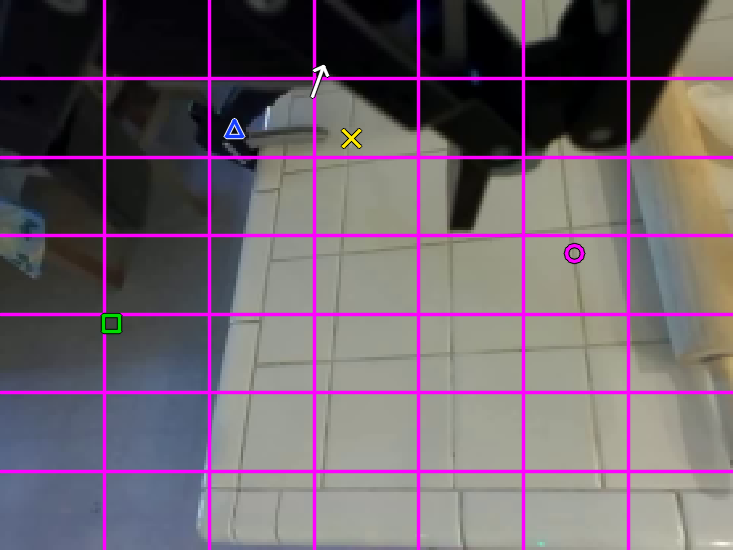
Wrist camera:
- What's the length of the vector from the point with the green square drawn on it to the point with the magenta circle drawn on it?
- Roughly 1.741 m.
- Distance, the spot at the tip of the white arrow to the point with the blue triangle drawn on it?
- Just about 0.614 m.
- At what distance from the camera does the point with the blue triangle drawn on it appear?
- Somewhere near 0.664 m.
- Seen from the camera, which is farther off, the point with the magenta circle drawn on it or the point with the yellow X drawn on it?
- That would be the point with the yellow X drawn on it.
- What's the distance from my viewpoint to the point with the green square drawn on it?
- The point with the green square drawn on it sits about 1.890 m away.
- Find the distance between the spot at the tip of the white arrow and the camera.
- The depth is 0.085 m.
